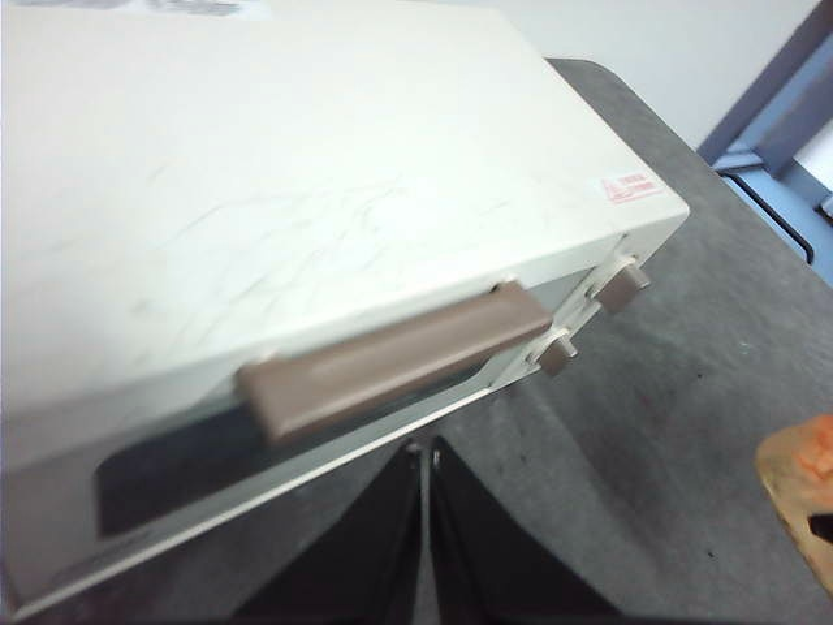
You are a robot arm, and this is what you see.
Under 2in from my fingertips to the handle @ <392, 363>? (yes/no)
No.
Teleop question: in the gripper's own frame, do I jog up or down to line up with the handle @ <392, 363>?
Down.
